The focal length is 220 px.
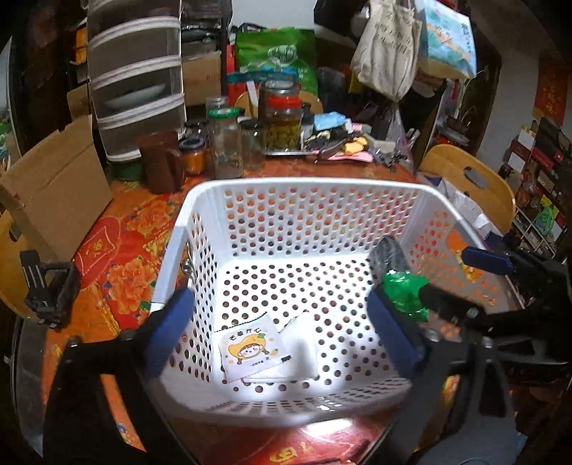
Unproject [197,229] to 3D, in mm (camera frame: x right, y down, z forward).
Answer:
(-80, 3, 204)

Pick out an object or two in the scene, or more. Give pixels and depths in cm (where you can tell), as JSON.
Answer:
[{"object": "green wrapped soft pack", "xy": [404, 295], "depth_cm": 21.9}, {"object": "cardboard box", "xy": [57, 186]}, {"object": "white folded cloth", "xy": [304, 343], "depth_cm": 19.2}, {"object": "brown mug", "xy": [159, 161], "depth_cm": 36.1}, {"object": "white perforated basket", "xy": [304, 186], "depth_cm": 23.2}, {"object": "orange floral tablecloth", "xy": [122, 257], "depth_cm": 28.2}]

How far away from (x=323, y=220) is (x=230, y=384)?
0.212 meters

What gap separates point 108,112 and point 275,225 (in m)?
0.468

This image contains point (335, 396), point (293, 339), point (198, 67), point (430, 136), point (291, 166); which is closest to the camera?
point (335, 396)

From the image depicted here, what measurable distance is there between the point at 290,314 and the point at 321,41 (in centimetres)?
125.5

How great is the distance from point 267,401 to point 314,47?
1205 millimetres

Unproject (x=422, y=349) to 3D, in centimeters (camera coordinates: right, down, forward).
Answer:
(5.1, 4.4, 5.8)

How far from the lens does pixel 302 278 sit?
270 millimetres

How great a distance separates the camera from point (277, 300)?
245 millimetres

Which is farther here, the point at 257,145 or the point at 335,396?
the point at 257,145

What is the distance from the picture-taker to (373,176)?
0.501 m

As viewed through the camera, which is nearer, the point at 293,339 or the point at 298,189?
the point at 293,339

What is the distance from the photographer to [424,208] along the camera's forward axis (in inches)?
9.82

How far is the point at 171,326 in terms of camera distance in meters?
0.084

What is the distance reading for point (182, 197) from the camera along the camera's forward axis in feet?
1.305

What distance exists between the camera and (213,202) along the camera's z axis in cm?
22.3

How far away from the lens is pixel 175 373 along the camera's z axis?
0.334ft
